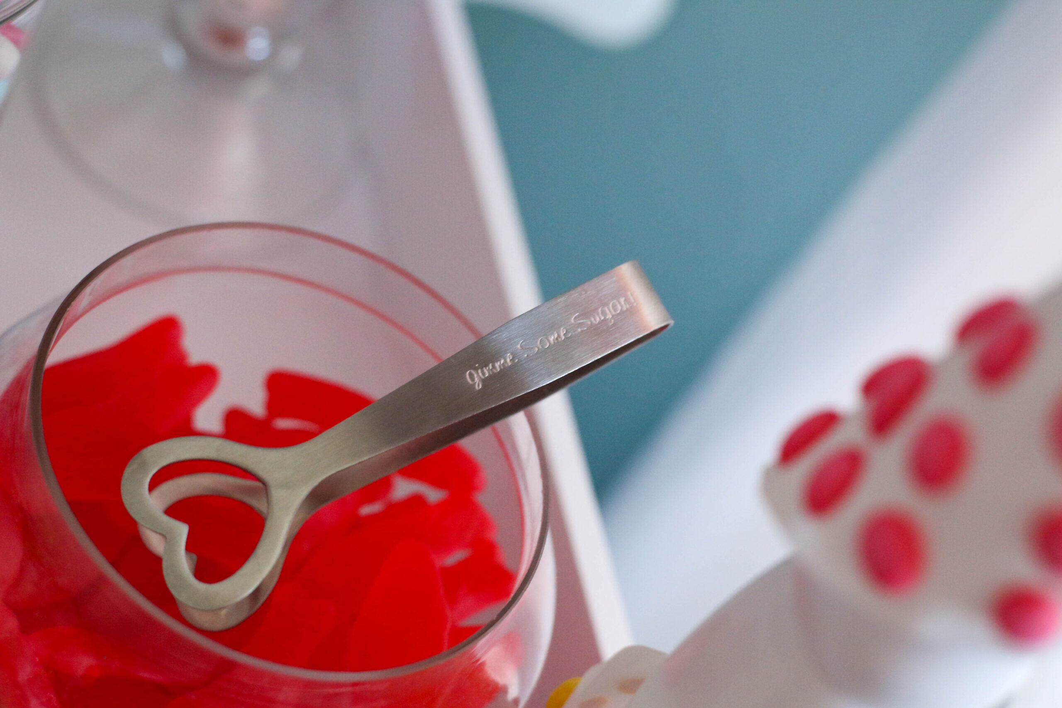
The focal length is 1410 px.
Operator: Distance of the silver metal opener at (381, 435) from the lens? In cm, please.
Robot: 26.2
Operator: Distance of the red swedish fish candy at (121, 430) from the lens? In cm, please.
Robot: 28.3
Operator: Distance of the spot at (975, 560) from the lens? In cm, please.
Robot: 19.4
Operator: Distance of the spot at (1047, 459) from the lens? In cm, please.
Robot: 18.9
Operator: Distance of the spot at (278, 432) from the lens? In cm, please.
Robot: 30.7
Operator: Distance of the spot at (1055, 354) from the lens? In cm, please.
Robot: 19.1
